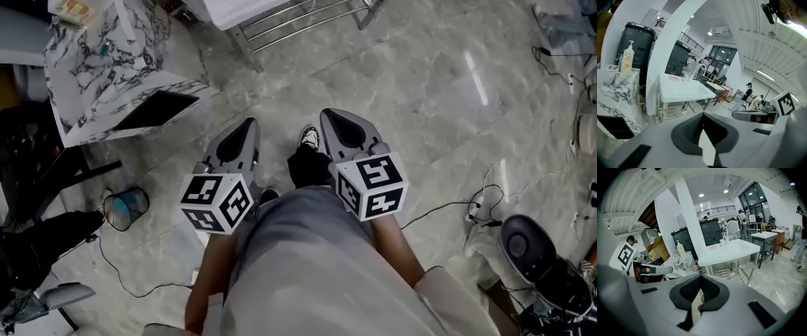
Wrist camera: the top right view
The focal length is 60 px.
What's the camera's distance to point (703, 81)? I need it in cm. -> ~385.3 cm.
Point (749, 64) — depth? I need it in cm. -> ~309.6 cm.
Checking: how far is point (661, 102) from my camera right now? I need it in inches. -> ~39.3 in.
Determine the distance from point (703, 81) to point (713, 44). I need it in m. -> ~5.459 m.
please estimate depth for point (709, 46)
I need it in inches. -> ~262.5 in.
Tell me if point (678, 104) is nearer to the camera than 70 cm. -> No.
